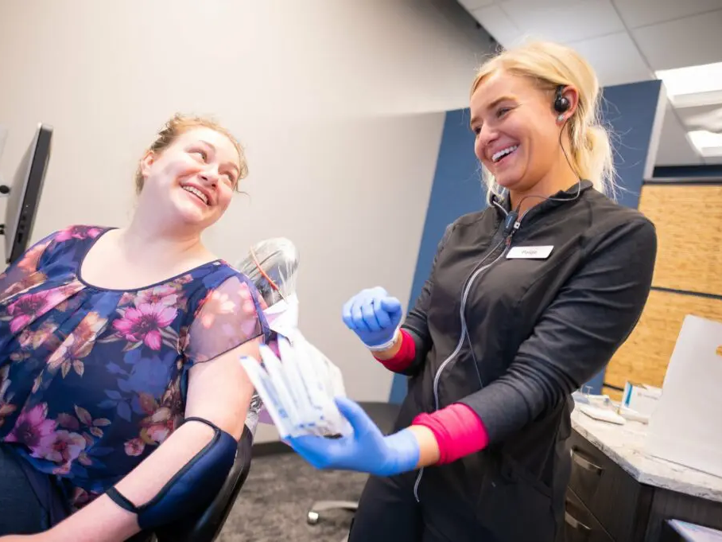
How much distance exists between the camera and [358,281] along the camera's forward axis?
122 inches

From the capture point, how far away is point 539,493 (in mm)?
769

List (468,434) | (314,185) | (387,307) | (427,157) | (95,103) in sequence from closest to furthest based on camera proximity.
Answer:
1. (468,434)
2. (387,307)
3. (95,103)
4. (314,185)
5. (427,157)

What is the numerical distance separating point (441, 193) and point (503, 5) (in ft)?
4.44

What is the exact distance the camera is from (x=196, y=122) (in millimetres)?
1205

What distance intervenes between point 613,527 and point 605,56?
347 centimetres

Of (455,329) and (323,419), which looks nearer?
(323,419)

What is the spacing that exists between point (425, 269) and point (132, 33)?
2318 mm

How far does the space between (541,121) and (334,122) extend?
2129 millimetres

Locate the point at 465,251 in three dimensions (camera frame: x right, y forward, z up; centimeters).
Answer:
(22, 97, 4)

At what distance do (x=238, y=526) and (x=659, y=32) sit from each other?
388 cm

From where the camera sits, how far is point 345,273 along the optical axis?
3015mm

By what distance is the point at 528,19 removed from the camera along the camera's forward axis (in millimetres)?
3280

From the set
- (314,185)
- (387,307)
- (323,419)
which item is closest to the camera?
(323,419)

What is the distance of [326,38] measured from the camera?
2.76 meters

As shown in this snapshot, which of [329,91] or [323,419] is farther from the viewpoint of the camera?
[329,91]

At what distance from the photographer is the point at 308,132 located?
8.89 feet

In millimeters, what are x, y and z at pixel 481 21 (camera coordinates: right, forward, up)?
(914, 3473, 1896)

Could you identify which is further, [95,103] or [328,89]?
[328,89]

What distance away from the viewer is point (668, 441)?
1.13m

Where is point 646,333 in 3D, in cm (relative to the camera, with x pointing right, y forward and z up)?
(127, 205, -28)

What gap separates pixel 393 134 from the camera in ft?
10.5

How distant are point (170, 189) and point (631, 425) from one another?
5.28 ft
